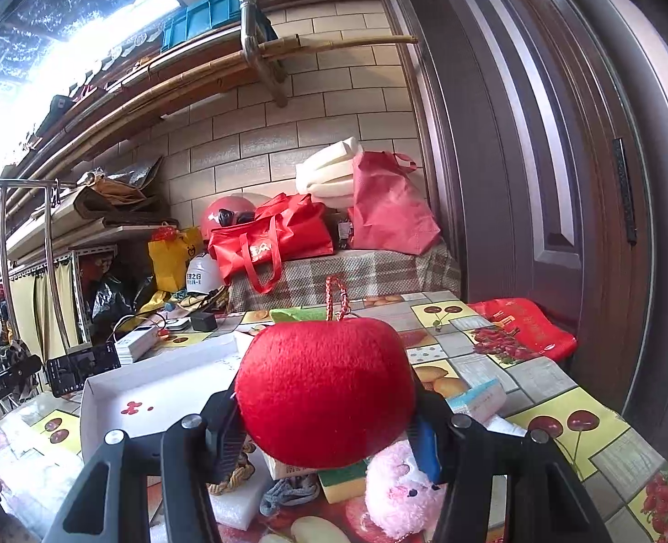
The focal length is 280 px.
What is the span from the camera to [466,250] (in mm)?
792

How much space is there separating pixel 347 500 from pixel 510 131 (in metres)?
0.96

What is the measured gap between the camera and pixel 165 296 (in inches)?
39.98

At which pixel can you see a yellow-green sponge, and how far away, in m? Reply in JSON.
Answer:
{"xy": [343, 481], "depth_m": 0.164}

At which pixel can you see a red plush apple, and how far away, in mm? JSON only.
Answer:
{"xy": [325, 389], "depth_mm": 73}

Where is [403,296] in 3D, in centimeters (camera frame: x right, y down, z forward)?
(17.8, 6.3, 70.5)

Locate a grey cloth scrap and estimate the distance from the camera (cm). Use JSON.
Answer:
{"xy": [287, 495], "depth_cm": 15.6}

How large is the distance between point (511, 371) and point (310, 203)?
29.11 inches

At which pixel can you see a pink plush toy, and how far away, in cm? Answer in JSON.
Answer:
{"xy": [403, 491], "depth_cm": 13.1}

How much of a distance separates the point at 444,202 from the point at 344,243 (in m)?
0.39

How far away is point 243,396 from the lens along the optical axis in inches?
3.06

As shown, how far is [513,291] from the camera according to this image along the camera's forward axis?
30.93 inches

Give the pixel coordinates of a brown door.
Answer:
(558, 166)

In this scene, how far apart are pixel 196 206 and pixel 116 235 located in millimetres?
427

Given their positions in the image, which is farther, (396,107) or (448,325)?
(396,107)

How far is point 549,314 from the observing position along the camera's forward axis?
58.8 centimetres

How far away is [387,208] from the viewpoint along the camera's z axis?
2.672ft

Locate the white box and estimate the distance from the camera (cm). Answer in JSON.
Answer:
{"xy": [156, 389], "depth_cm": 34.9}

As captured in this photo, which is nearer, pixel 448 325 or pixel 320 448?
pixel 320 448

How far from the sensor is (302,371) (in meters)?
0.08

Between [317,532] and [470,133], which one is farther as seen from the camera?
[470,133]

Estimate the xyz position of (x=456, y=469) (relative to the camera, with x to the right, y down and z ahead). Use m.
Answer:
(0.031, 0.048, 0.052)

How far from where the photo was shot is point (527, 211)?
0.67 m
